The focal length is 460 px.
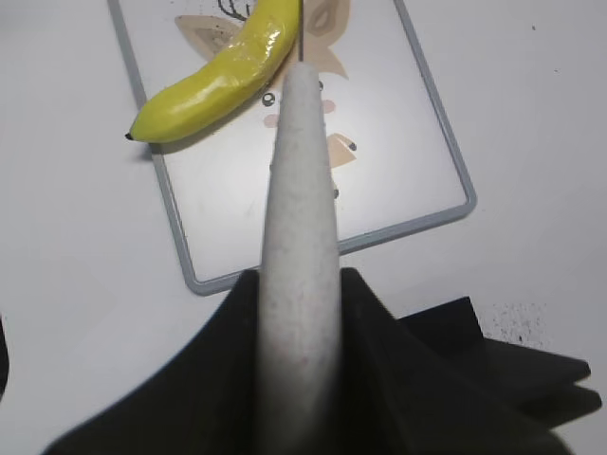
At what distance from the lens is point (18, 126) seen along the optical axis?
13.57 inches

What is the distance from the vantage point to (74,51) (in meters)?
0.356

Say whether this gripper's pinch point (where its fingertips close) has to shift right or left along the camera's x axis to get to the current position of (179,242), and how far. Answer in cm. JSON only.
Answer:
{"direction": "left", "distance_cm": 8.8}

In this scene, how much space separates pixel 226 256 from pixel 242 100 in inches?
4.45

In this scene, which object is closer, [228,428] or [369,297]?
[228,428]

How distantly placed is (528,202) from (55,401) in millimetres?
366

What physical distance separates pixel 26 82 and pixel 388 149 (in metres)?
0.275

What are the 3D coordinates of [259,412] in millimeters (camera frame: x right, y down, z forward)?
(-9, 38, 88)

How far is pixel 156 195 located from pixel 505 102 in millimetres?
278

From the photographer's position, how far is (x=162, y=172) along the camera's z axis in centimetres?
33.9

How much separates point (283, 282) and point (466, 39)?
0.345m

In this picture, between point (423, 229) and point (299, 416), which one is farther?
point (423, 229)

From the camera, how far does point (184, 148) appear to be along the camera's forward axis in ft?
1.128

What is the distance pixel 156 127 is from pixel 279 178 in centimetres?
23.2

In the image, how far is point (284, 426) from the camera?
0.274ft

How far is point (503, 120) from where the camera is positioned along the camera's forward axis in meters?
0.365

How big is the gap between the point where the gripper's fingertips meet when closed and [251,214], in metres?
0.221

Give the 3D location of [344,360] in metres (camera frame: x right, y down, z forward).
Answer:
(0.008, 0.031, 0.095)

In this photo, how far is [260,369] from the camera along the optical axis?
8.9 centimetres

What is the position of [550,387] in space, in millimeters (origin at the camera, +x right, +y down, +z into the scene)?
(111, 81, 213)

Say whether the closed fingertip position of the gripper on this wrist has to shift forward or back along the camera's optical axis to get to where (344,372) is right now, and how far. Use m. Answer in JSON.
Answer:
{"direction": "back", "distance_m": 0.024}

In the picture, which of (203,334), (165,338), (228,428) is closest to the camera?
(228,428)

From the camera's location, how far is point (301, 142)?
0.114 m

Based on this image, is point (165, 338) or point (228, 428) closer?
point (228, 428)

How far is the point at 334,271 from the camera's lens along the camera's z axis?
99 mm

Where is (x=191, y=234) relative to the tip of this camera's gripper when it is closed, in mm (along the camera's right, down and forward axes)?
(-81, -8, 213)

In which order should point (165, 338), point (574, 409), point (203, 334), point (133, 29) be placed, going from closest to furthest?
point (203, 334) < point (574, 409) < point (165, 338) < point (133, 29)
